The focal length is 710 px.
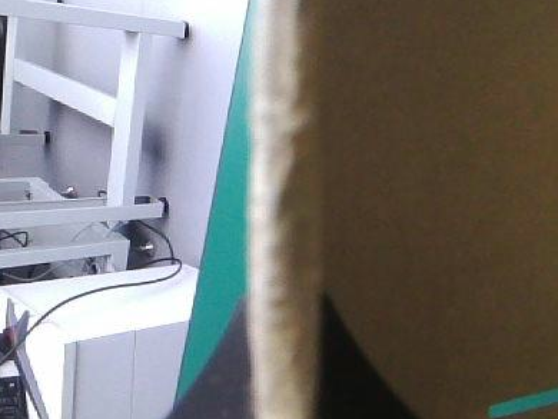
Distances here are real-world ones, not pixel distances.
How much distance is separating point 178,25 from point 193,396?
2.31 meters

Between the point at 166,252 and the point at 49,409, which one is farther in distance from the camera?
the point at 166,252

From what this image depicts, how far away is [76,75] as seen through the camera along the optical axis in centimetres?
318.7

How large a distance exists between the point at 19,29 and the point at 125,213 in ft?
6.12

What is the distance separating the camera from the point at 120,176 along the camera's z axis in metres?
2.44

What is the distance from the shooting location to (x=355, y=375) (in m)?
0.09

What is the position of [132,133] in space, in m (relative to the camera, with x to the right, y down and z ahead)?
(-0.503, -0.261, 2.417)

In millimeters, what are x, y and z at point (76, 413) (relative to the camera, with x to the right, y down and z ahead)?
(-416, 419, 1498)

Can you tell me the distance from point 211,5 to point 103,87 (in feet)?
3.17

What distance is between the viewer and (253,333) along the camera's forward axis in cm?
10.2

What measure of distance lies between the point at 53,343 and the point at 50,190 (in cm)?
207.0

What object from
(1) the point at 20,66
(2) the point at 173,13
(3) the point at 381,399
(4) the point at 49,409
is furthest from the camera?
(1) the point at 20,66

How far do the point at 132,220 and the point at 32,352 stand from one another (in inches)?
40.13

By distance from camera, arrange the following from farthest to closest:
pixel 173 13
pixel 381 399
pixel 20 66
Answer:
1. pixel 20 66
2. pixel 173 13
3. pixel 381 399

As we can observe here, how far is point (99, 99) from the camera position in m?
2.90

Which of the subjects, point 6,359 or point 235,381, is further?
point 6,359

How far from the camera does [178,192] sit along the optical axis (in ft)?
7.71

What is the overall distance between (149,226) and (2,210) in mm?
483

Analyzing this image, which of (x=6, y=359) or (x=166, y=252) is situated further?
(x=166, y=252)

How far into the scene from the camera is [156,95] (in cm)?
244.8

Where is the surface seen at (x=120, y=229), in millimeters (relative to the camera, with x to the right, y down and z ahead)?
(-586, 73, 2636)

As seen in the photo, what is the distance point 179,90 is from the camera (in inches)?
91.44

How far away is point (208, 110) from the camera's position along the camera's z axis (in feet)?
7.19
